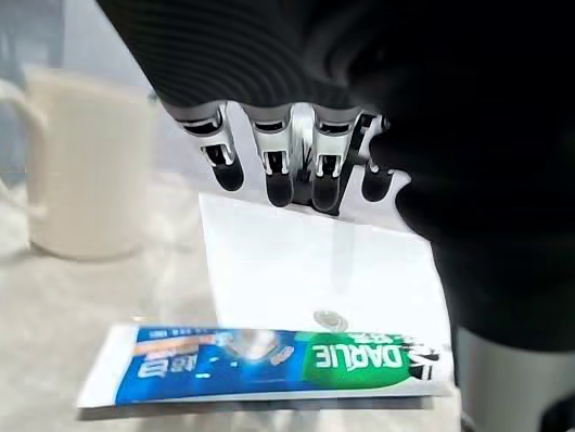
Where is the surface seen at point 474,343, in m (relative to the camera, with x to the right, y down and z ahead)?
(0.036, 0.025, 0.062)

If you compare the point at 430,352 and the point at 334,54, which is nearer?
the point at 334,54

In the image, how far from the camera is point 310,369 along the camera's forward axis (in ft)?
0.662

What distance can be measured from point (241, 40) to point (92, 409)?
7.39 inches

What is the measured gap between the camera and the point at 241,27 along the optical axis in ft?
0.231

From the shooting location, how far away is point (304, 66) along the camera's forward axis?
0.079 meters

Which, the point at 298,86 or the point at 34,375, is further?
the point at 34,375

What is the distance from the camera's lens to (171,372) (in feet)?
0.595

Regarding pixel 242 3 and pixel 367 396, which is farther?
pixel 367 396

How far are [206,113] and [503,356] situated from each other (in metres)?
0.102

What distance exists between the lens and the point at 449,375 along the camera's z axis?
220 mm

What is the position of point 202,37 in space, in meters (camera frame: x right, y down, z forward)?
(-0.017, -0.037, 0.076)

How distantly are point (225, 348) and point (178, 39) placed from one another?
0.171 meters

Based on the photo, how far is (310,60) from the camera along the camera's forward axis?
2.95 inches

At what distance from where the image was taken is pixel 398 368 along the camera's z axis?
216 mm

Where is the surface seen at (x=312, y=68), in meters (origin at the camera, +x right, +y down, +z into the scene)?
(0.006, -0.032, 0.078)

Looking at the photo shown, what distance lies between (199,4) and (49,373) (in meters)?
0.203

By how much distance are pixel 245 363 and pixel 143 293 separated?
0.124 metres

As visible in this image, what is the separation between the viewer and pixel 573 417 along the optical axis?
0.193 feet

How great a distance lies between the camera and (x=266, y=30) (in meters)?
0.070

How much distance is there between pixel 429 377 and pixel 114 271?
262mm

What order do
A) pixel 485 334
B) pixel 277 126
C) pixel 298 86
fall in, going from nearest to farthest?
pixel 485 334 < pixel 298 86 < pixel 277 126

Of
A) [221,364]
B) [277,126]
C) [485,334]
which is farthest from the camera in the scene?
[221,364]
